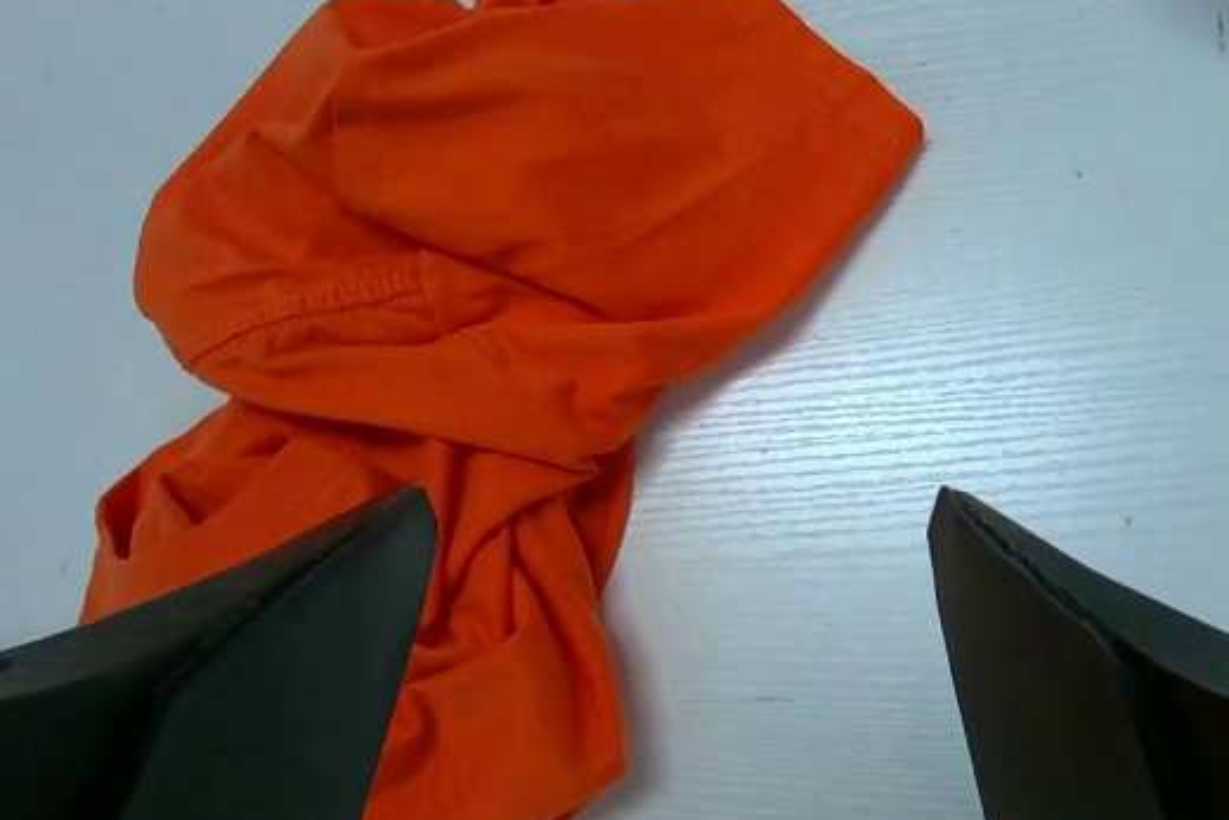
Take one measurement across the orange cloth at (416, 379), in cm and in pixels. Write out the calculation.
Actual size ~ 20.1 cm
Opposite edges: (141, 250), (633, 481)
Apparent size = sqrt((633 - 141)**2 + (481 - 250)**2) = 544 px
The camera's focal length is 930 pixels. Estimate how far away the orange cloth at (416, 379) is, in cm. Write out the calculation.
Distance = focal length * actual size / apparent size = 930 * 20.1 / 544 = 34.4 cm
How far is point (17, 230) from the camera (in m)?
0.430
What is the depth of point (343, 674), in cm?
11.5
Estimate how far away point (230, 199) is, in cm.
33.1
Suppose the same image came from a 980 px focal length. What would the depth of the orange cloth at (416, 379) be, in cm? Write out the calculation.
Distance = focal length * actual size / apparent size = 980 * 20.1 / 544 = 36.2 cm
